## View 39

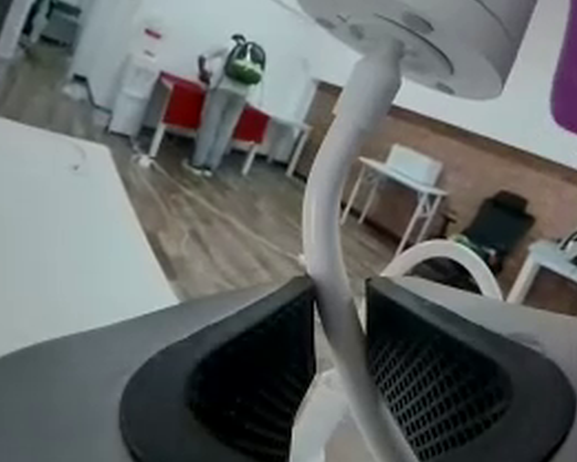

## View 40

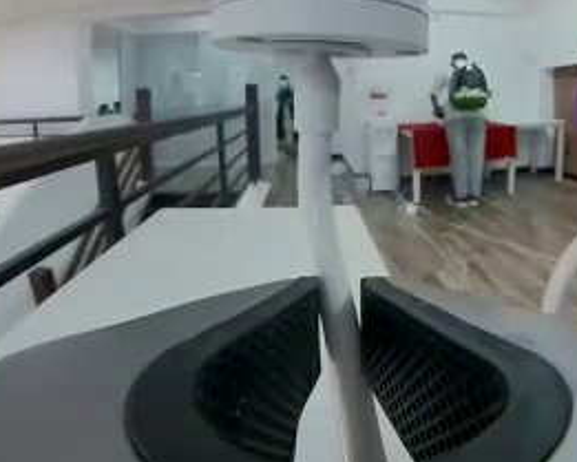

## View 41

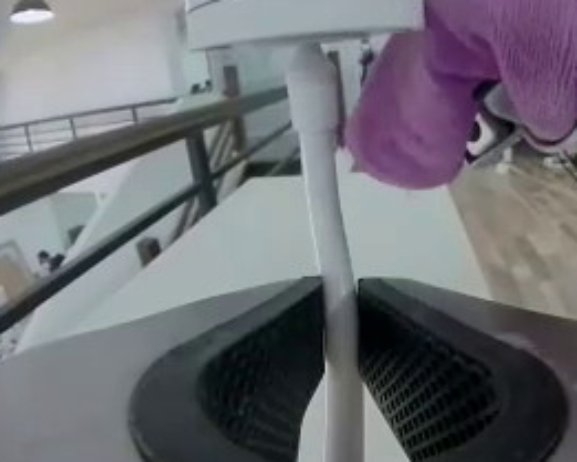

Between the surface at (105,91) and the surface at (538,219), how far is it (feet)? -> Roughly 20.4 ft.
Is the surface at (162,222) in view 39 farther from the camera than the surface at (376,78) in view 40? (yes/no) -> No.
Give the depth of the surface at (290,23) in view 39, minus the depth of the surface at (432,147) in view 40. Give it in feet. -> 2.6 ft.
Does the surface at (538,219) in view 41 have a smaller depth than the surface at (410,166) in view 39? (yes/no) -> Yes.
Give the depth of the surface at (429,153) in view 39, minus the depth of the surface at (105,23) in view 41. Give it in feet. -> -3.4 ft.
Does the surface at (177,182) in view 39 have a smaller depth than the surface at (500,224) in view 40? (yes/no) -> No.
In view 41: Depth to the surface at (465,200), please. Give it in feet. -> Roughly 8.3 ft.
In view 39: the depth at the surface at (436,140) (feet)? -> Roughly 10.8 ft.
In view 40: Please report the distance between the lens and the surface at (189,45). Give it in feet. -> Roughly 16.9 ft.
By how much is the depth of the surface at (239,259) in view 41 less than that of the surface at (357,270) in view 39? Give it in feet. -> 6.9 ft.
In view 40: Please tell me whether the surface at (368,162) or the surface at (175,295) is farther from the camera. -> The surface at (368,162).
